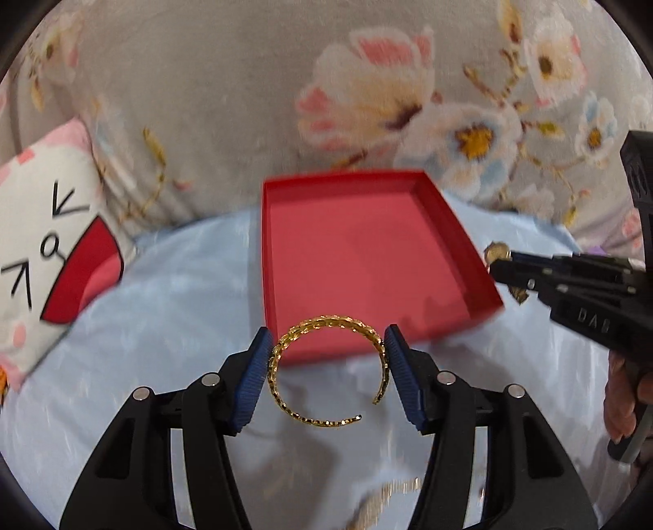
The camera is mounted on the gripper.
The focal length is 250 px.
**Question:** Between point (423,232) and point (475,263), which is at greater depth?
[a] point (475,263)
[b] point (423,232)
**Answer:** [b] point (423,232)

**Question:** What depth does the camera see point (473,183) at?
[a] 14.4 centimetres
[b] 22.6 centimetres
[c] 35.6 centimetres
[d] 9.1 centimetres
**Answer:** [c] 35.6 centimetres

**Question:** Please report the distance between the lens and point (171,396).
[a] 3.7 centimetres
[b] 6.6 centimetres
**Answer:** [b] 6.6 centimetres

